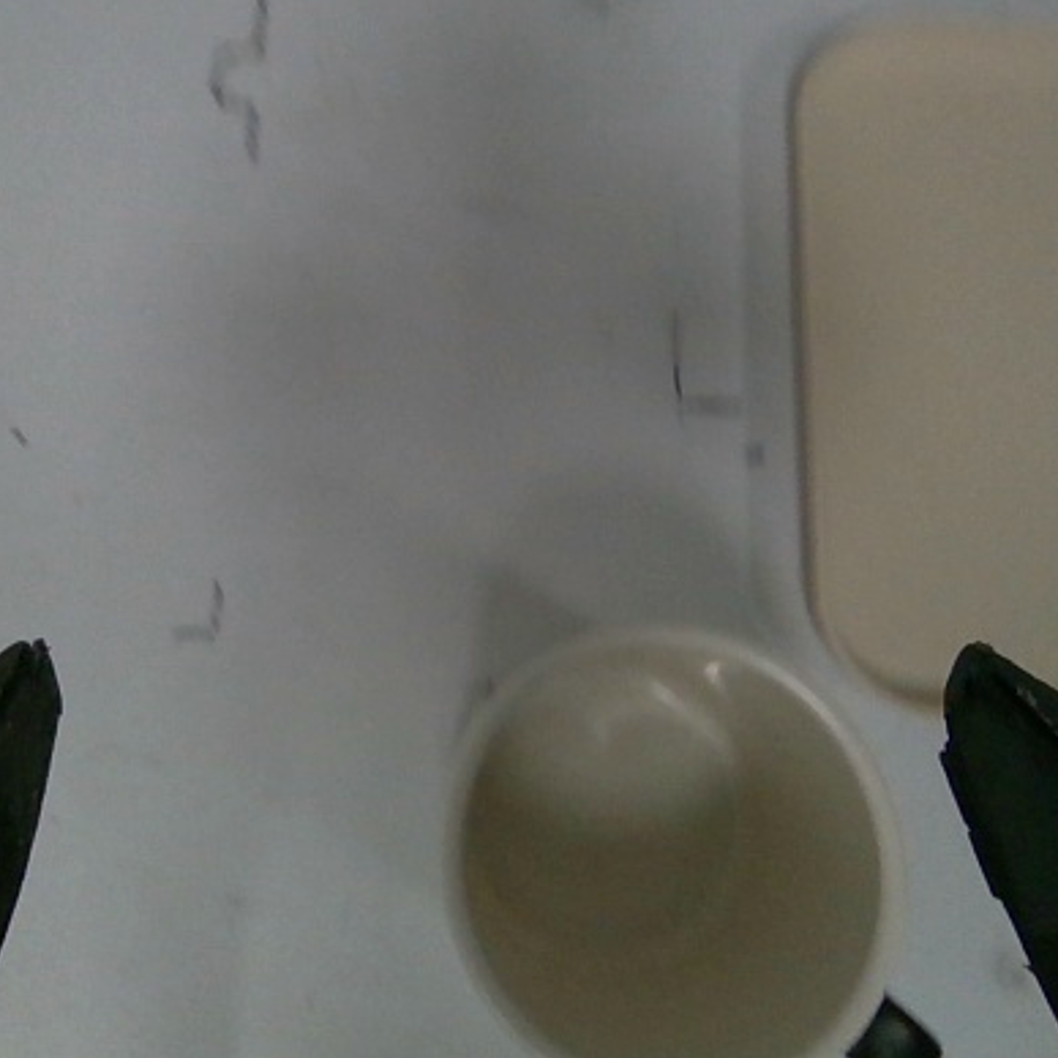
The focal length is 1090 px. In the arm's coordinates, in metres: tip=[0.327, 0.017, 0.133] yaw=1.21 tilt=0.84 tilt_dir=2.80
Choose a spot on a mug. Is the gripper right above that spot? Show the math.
Mug: at (672, 841)
Where the gripper would land: (410, 733)
Offset right in the image ~ 0.071 m
Offset up in the image ~ -0.028 m
Image right, in the arm's axes = (cos(yaw), sin(yaw)) = (cos(1.21), sin(1.21)) = (0.353, 0.936)
Image up, in the arm's axes = (-sin(yaw), cos(yaw)) = (-0.936, 0.353)
Move = offset right * image right + offset up * image up = 0.071 * (0.353, 0.936) + (-0.028) * (-0.936, 0.353) = (0.051, 0.057) m
Goal = tip + move = (0.327, 0.017) + (0.051, 0.057) = (0.378, 0.074) m
Length of the move = sqrt(0.051**2 + 0.057**2) = 0.076 m
Lined up (within 0.02 m)? 0.076 >= 0.02, so no
